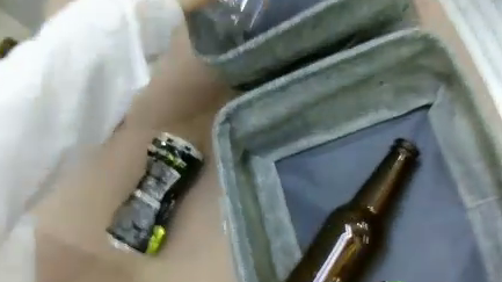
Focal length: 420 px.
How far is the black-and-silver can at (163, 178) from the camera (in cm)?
43.0
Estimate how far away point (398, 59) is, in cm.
33.6
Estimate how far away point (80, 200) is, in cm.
52.9
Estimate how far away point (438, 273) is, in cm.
33.3
